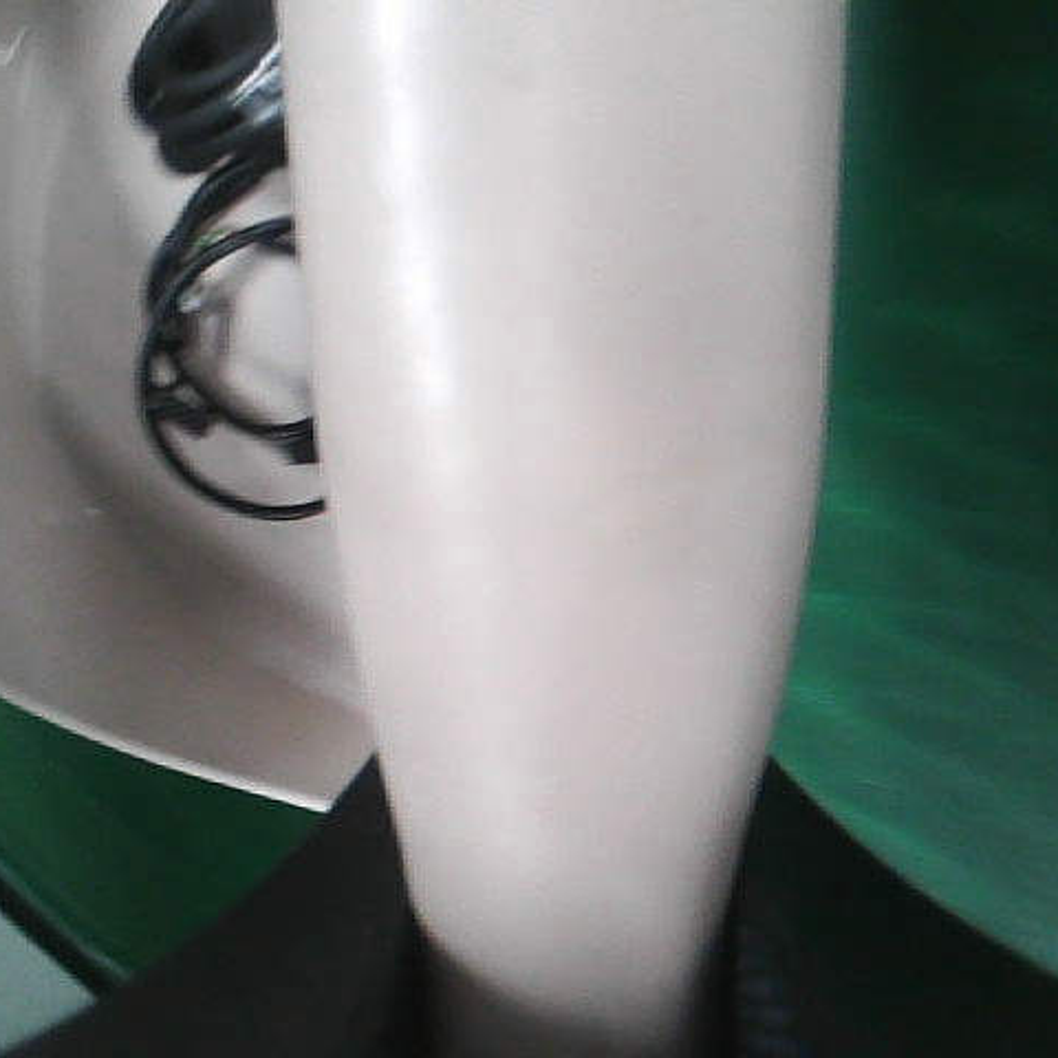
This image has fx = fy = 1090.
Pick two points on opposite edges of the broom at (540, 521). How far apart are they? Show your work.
Real size ≈ 3.7 cm
Edges: (333, 521), (812, 521)
Size in the image = 812 - 333 = 479 px
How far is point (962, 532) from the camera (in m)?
0.23
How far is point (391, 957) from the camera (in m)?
0.07
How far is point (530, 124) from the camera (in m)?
0.07
